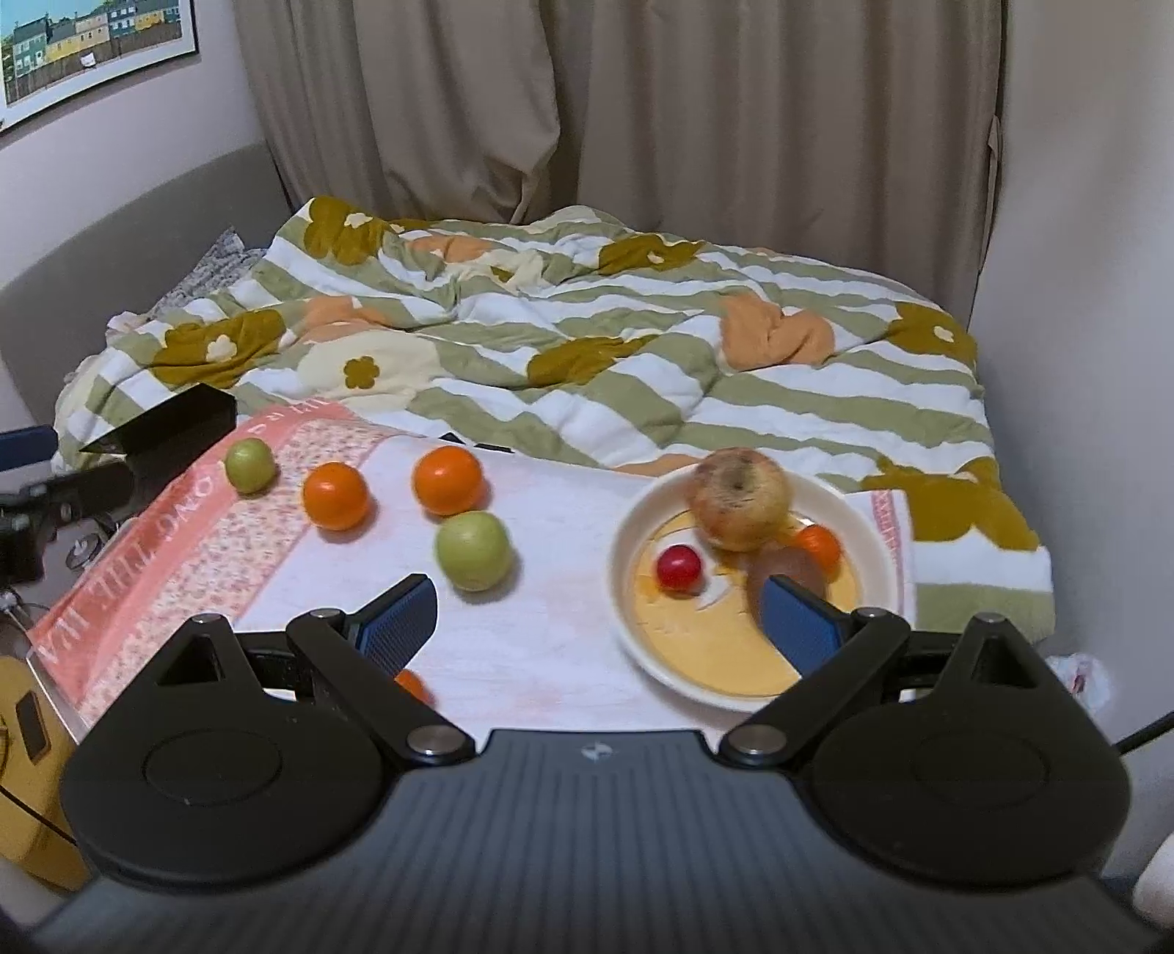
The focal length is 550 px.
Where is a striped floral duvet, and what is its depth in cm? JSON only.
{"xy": [587, 330], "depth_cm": 97.8}
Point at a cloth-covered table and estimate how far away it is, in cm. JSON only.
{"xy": [558, 660], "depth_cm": 33.2}
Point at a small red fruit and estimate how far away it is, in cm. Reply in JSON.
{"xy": [678, 566], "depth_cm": 34.8}
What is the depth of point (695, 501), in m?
0.361
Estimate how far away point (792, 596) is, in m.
0.124
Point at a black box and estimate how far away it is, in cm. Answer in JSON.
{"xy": [176, 433], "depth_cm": 82.4}
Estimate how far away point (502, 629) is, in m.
0.350
